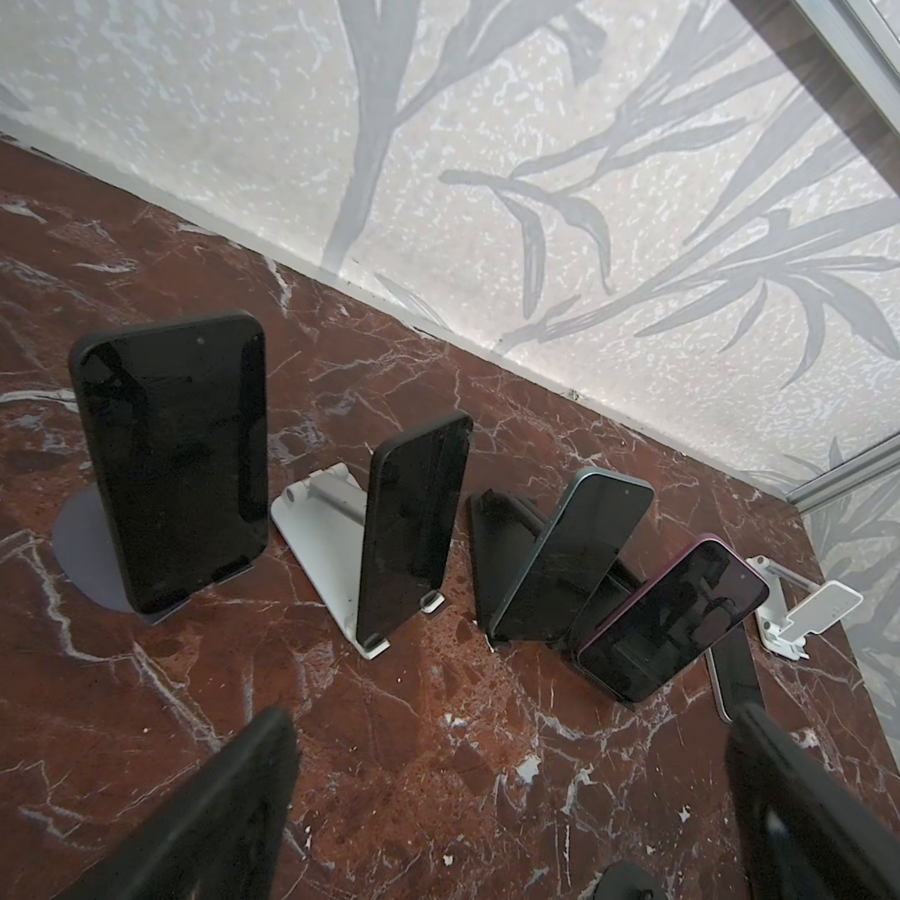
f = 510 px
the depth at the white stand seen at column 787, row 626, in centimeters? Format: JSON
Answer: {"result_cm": 59.0}
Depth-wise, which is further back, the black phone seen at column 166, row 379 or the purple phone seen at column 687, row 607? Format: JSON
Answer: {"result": "purple phone"}
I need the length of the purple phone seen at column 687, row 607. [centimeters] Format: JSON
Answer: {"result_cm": 14.8}
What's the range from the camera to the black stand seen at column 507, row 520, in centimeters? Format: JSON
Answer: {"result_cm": 45.7}
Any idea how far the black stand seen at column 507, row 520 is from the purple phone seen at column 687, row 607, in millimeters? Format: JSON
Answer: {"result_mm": 165}
